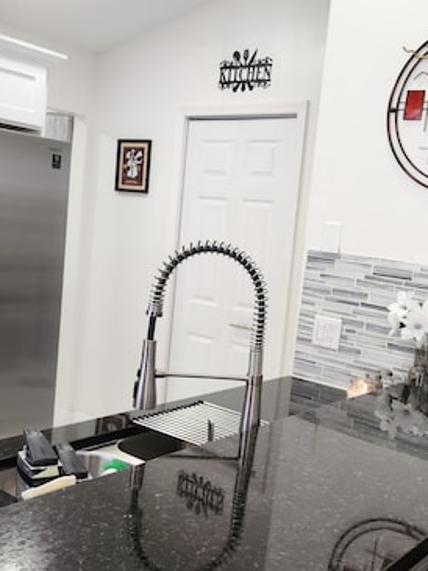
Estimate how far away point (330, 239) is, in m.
2.410
